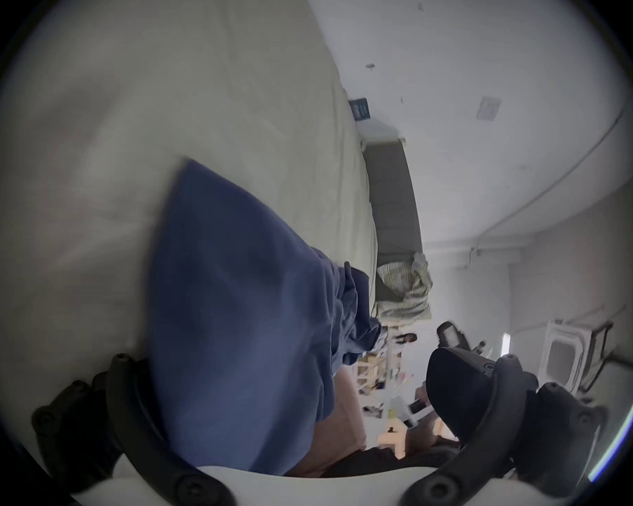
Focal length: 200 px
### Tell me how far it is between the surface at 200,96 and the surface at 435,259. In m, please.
5.202 meters.

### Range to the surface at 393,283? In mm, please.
953 millimeters.

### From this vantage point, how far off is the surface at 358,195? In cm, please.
67.1 centimeters.

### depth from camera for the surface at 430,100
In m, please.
0.820 meters.

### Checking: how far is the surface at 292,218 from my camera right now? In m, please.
0.184 meters.

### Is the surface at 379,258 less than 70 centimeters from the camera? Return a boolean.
False

